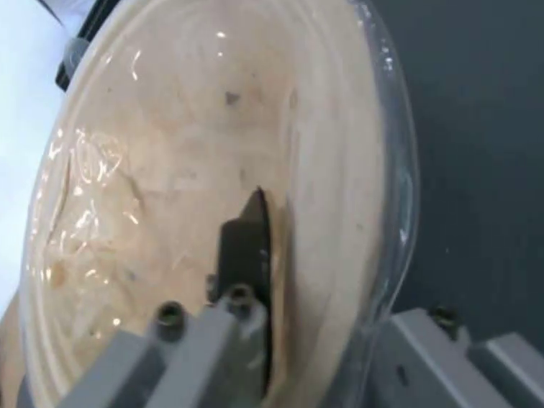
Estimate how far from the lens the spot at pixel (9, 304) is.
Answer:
57.1 cm
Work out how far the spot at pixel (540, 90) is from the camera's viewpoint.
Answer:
12.3 cm
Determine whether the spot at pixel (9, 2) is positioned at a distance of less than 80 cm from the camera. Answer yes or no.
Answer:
yes
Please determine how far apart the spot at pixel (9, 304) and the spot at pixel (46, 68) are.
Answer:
31.2 cm
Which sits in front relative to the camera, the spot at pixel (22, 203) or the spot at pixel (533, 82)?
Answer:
the spot at pixel (533, 82)
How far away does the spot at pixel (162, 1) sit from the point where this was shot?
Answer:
16.9 cm
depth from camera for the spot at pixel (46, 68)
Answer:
52.4 cm
